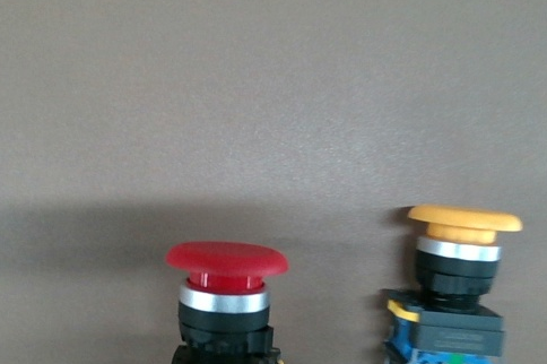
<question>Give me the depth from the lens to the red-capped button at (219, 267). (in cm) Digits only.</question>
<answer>13.0</answer>
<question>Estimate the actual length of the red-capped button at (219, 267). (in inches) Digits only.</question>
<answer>1.4</answer>
